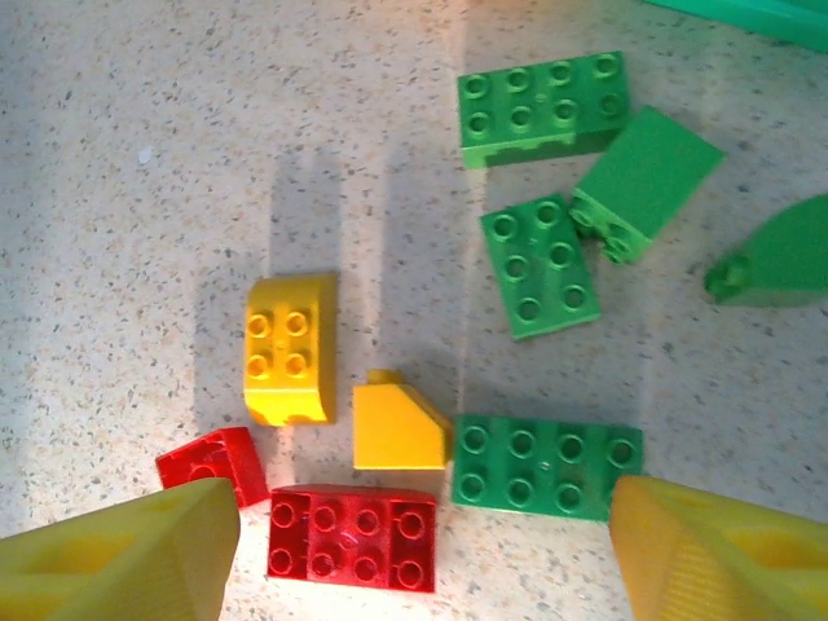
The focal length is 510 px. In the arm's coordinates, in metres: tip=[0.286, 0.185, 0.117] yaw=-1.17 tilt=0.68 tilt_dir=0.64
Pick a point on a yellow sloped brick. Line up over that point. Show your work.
Yellow sloped brick: at (397, 427)
Where the gripper would land: (469, 462)
Error right in the image ≈ -0.023 m
Error up in the image ≈ 0.013 m
Image right, in the arm's axes = (cos(yaw), sin(yaw)) = (cos(-1.17), sin(-1.17)) = (0.390, -0.921)
Image up, in the arm's axes = (-sin(yaw), cos(yaw)) = (0.921, 0.390)
Move = error right × image right + error up × image up = -0.023 × (0.390, -0.921) + 0.013 × (0.921, 0.390) = (0.003, 0.026) m
Goal = tip + move = (0.286, 0.185) + (0.003, 0.026) = (0.289, 0.211) m
Distance to move = √(0.003² + 0.026²) = 0.026 m
Lined up before the move (within 0.02 m)? 0.026 ≥ 0.02, so no
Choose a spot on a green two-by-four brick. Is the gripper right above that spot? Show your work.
Green two-by-four brick: at (547, 463)
Where the gripper would land: (469, 462)
Error right in the image ≈ 0.027 m
Error up in the image ≈ -0.001 m
Image right, in the arm's axes = (cos(yaw), sin(yaw)) = (cos(-1.17), sin(-1.17)) = (0.390, -0.921)
Image up, in the arm's axes = (-sin(yaw), cos(yaw)) = (0.921, 0.390)
Move = error right × image right + error up × image up = 0.027 × (0.390, -0.921) + (-0.001) × (0.921, 0.390) = (0.010, -0.025) m
Goal = tip + move = (0.286, 0.185) + (0.010, -0.025) = (0.296, 0.160) m
Distance to move = √(0.010² + (-0.025)²) = 0.027 m
Lined up (within 0.02 m)? 0.027 ≥ 0.02, so no
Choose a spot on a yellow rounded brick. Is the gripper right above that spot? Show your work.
Yellow rounded brick: at (293, 347)
Where the gripper would land: (469, 462)
Error right in the image ≈ -0.067 m
Error up in the image ≈ 0.044 m
Image right, in the arm's axes = (cos(yaw), sin(yaw)) = (cos(-1.17), sin(-1.17)) = (0.390, -0.921)
Image up, in the arm's axes = (-sin(yaw), cos(yaw)) = (0.921, 0.390)
Move = error right × image right + error up × image up = -0.067 × (0.390, -0.921) + 0.044 × (0.921, 0.390) = (0.014, 0.079) m
Goal = tip + move = (0.286, 0.185) + (0.014, 0.079) = (0.300, 0.264) m
Distance to move = √(0.014² + 0.079²) = 0.080 m
Lined up (within 0.02 m)? 0.080 ≥ 0.02, so no
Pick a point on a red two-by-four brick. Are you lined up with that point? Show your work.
Red two-by-four brick: at (352, 533)
Where the gripper would land: (469, 462)
Error right in the image ≈ -0.043 m
Error up in the image ≈ -0.025 m
Image right, in the arm's axes = (cos(yaw), sin(yaw)) = (cos(-1.17), sin(-1.17)) = (0.390, -0.921)
Image up, in the arm's axes = (-sin(yaw), cos(yaw)) = (0.921, 0.390)
Move = error right × image right + error up × image up = -0.043 × (0.390, -0.921) + (-0.025) × (0.921, 0.390) = (-0.040, 0.030) m
Goal = tip + move = (0.286, 0.185) + (-0.040, 0.030) = (0.246, 0.215) m
Distance to move = √((-0.040)² + 0.030²) = 0.050 m
Lined up (within 0.02 m)? 0.050 ≥ 0.02, so no
